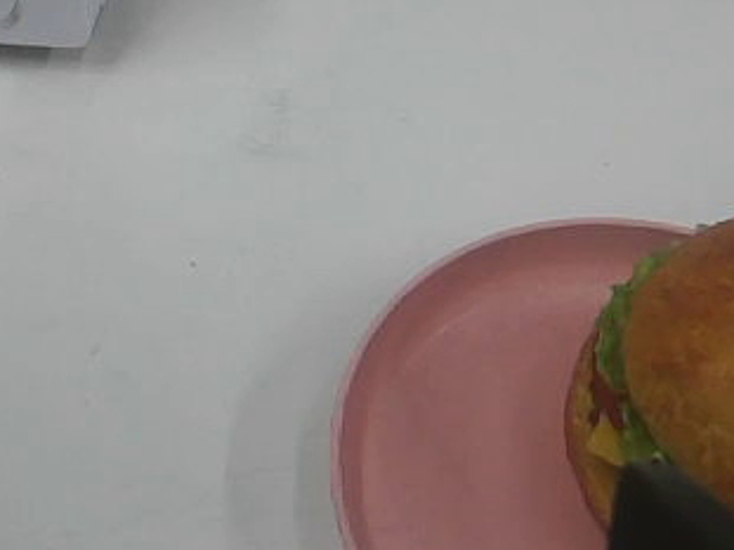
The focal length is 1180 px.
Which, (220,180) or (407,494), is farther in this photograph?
(220,180)

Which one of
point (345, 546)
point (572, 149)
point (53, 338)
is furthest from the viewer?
point (572, 149)

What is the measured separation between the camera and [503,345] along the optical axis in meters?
0.440

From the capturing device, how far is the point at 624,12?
0.575 meters

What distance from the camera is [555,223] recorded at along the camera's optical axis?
1.480 ft

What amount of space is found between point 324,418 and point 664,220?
17.0 centimetres

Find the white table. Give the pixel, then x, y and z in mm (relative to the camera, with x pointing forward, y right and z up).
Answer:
(244, 185), at (489, -51, 37)

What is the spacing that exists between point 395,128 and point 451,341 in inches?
4.69

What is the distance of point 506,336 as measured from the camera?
0.442 meters

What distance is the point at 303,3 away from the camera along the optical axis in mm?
566

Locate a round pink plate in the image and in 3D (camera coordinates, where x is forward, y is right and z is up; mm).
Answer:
(447, 463), at (407, 27, -64)

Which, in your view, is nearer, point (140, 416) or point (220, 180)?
point (140, 416)

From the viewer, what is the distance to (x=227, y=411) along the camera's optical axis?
1.376 ft

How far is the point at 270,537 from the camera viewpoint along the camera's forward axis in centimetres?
39.0

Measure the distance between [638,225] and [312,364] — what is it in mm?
134

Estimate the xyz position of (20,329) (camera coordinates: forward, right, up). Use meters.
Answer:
(0.435, -0.130, -0.020)

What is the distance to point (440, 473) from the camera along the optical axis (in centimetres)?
40.5

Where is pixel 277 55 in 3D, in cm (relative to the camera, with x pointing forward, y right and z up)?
(54.2, -4.2, 10.2)

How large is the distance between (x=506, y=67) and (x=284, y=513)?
24.8 centimetres
